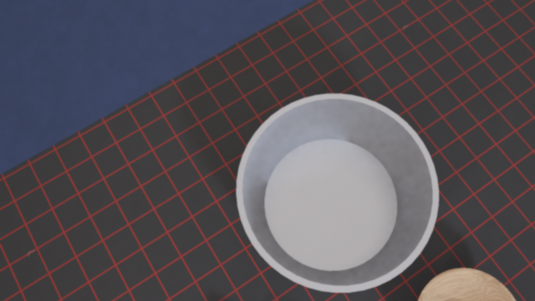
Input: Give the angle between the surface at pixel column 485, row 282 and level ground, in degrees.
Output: 58
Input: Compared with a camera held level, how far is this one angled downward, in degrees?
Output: 72
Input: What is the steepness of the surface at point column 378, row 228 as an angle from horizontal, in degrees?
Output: 0
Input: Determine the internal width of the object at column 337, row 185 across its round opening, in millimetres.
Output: 138
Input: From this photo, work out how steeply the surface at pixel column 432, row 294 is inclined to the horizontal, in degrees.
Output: 54
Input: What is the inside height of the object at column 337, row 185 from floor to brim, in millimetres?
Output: 58
